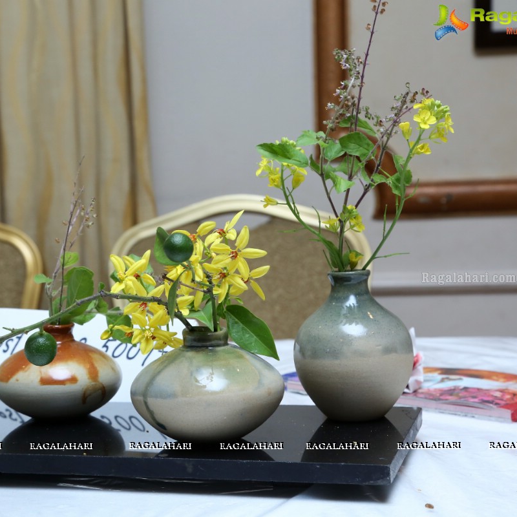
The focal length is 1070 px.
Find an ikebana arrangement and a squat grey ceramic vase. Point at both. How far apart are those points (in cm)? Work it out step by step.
Ikebana arrangement: pixel (146, 326), depth ≈ 86.2 cm
Squat grey ceramic vase: pixel (207, 389), depth ≈ 81.9 cm
Difference across the image ≈ 6.7 cm
Depth difference = 86.2 - 81.9 = 4.3 cm
Straight-line distance = sqrt(difference across the image^2 + depth difference^2) = sqrt(6.7^2 + 4.3^2) = 8.0 cm
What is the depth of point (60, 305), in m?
0.93
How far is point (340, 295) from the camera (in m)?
0.92
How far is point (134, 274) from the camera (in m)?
0.87
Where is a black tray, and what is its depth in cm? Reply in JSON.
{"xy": [137, 459], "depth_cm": 81.5}
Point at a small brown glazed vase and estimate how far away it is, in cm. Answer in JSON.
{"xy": [58, 379], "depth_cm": 90.4}
